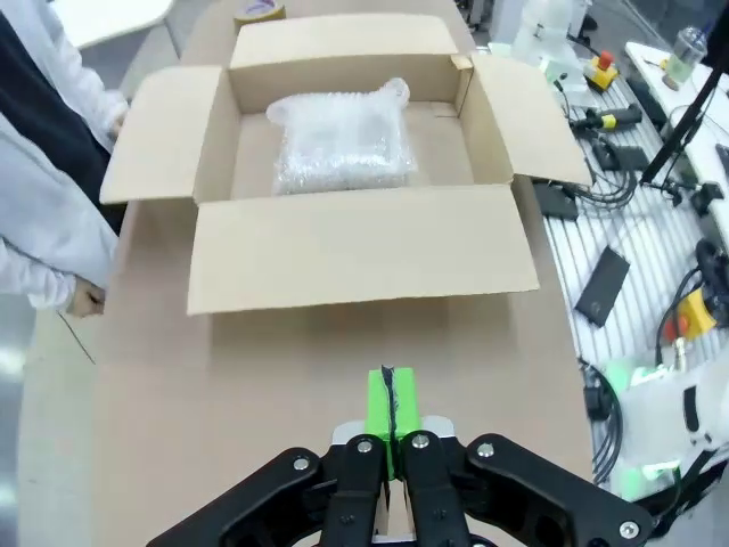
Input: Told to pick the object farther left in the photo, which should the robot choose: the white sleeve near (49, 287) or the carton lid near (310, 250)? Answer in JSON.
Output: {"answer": "the white sleeve"}
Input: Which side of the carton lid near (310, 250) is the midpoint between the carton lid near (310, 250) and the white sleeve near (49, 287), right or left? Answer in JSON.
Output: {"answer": "left"}
